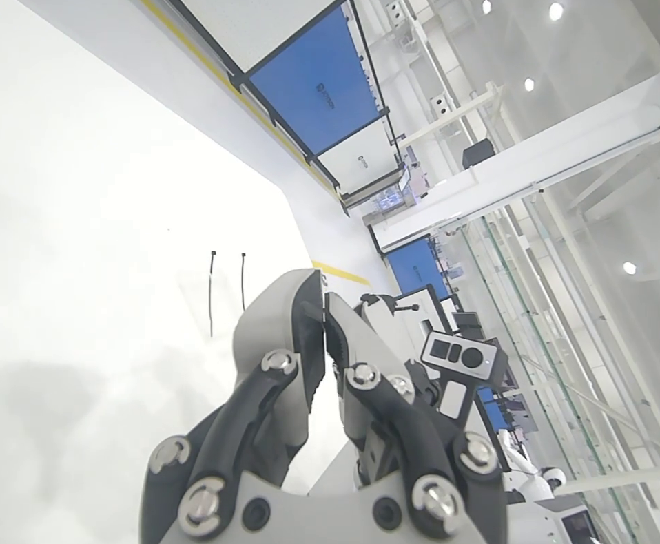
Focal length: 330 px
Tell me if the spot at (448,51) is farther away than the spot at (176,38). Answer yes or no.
yes
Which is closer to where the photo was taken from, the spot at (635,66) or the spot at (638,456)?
the spot at (635,66)
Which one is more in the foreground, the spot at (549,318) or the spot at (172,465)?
the spot at (172,465)
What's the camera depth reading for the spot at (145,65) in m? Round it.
1.3 m
